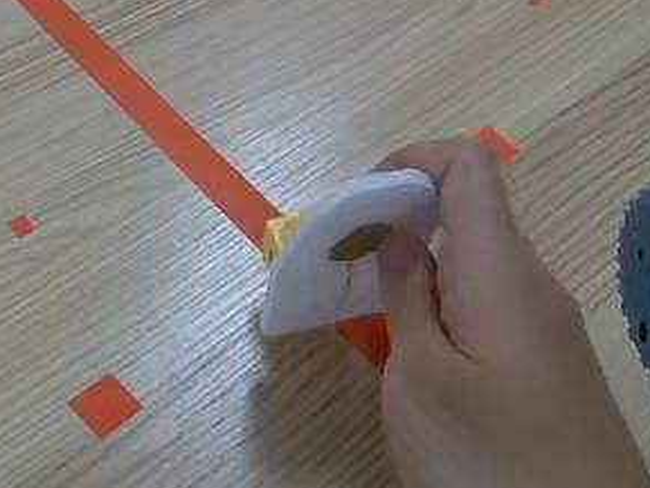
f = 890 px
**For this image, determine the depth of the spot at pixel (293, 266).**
302 millimetres

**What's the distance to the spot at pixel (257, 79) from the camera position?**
430 millimetres

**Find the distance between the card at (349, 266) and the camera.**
312 millimetres

